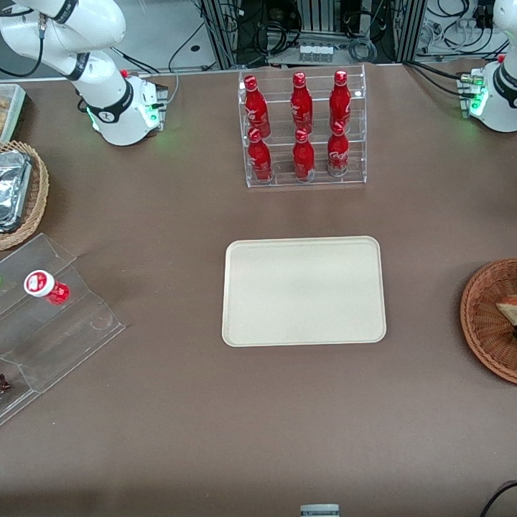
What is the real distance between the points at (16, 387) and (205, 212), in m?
0.596
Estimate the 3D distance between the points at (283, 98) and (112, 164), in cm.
51.6
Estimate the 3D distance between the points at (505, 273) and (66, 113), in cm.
128.5
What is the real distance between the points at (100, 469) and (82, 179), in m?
0.748
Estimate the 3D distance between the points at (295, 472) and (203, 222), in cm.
64.1
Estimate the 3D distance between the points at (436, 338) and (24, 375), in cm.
95.4
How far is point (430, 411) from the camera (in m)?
1.004
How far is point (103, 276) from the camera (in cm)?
115.9
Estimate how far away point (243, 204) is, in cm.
122.0
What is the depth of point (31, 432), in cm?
102.2
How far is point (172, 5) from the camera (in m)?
2.467
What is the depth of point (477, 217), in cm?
117.4
